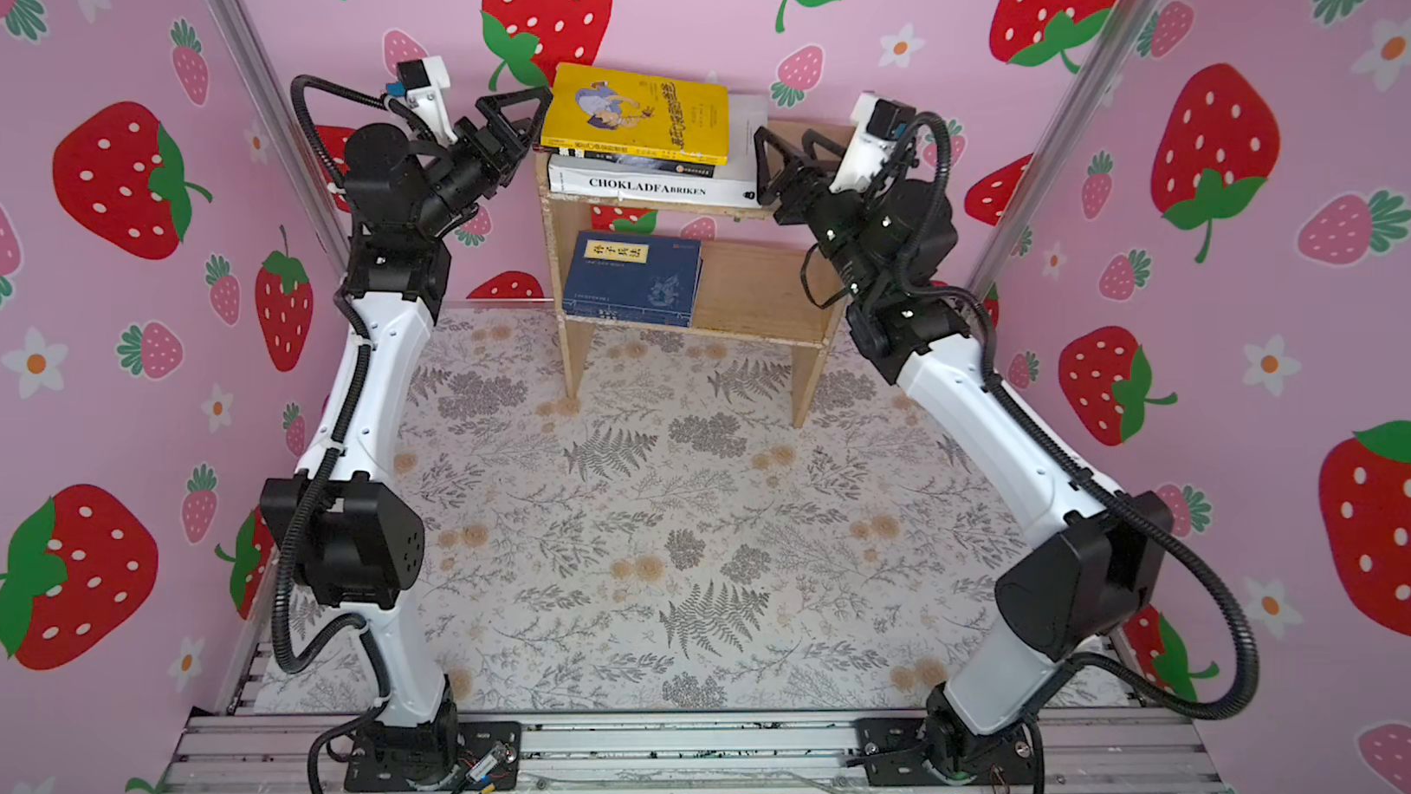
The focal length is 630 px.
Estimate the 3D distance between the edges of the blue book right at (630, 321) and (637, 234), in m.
0.14
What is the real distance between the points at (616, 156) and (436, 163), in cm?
20.0
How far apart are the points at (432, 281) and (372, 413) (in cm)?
14.7
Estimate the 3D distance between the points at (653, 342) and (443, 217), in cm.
60.5
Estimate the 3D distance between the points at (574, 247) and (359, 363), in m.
0.47
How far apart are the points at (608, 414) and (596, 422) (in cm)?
2.6
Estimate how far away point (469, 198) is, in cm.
65.0
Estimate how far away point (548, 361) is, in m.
1.15
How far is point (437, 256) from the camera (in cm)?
60.6
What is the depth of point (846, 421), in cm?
106.9
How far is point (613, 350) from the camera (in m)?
1.18
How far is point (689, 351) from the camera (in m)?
1.18
